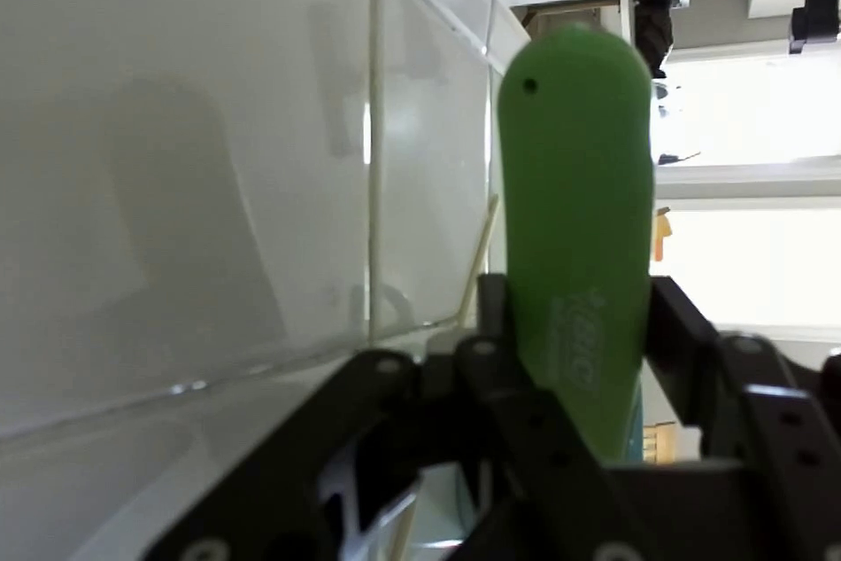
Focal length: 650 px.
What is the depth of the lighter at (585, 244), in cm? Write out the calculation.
Physical size ~ 3.3 cm
Edge pixels: (505, 247), (650, 242)
Size in the image = sqrt((650 - 505)**2 + (247 - 242)**2) = 145 px
Depth = focal length * physical size / size in the image = 650 * 3.3 / 145 = 14.8 cm
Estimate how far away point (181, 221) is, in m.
0.115
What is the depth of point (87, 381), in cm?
9.7
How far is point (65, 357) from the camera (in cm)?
9.3
